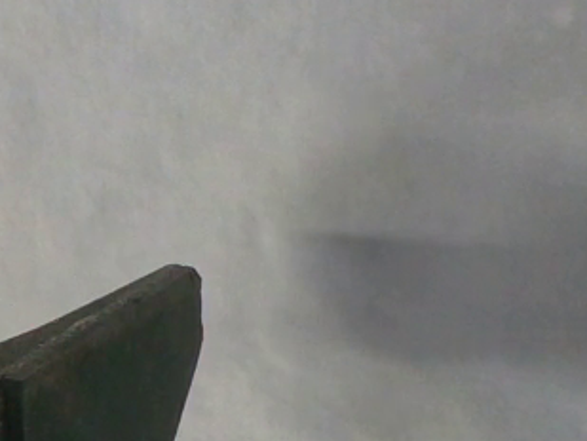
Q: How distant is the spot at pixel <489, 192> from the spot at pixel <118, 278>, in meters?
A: About 0.086 meters
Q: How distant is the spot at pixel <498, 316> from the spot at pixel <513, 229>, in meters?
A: About 0.019 meters
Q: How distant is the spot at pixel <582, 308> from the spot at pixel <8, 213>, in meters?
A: About 0.130 meters
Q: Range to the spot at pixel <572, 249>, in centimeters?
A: About 15.8 centimeters
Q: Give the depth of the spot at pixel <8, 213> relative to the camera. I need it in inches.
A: About 8.0 inches
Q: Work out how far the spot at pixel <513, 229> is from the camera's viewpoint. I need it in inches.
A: About 6.4 inches
